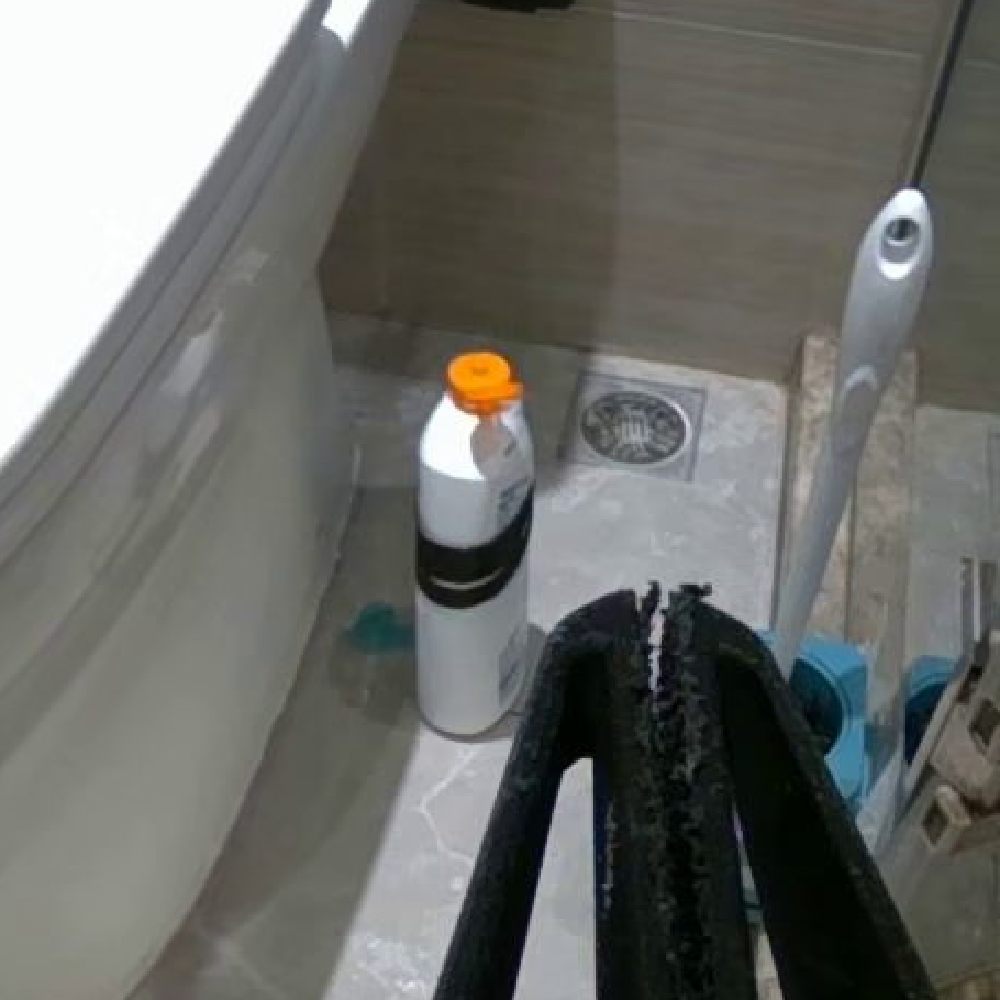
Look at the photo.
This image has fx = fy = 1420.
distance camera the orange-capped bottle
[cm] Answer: Around 73.6 centimeters.
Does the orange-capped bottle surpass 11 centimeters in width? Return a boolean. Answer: False
